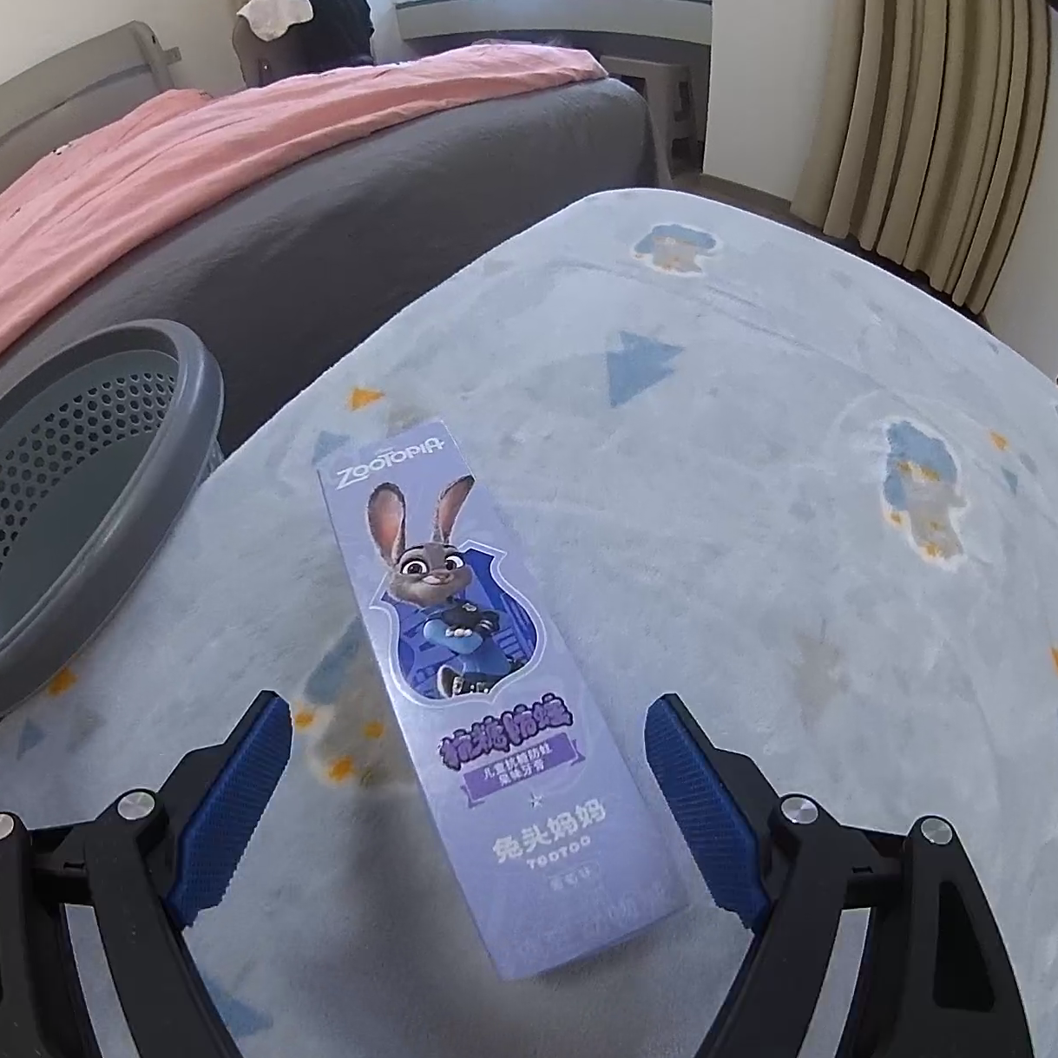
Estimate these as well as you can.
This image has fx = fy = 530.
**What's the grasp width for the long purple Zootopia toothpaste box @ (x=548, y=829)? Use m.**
0.042 meters

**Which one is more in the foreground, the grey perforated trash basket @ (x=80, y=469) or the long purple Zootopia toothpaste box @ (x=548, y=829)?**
the long purple Zootopia toothpaste box

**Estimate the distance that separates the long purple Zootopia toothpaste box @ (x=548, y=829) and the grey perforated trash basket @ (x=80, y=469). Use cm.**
42.0 centimeters

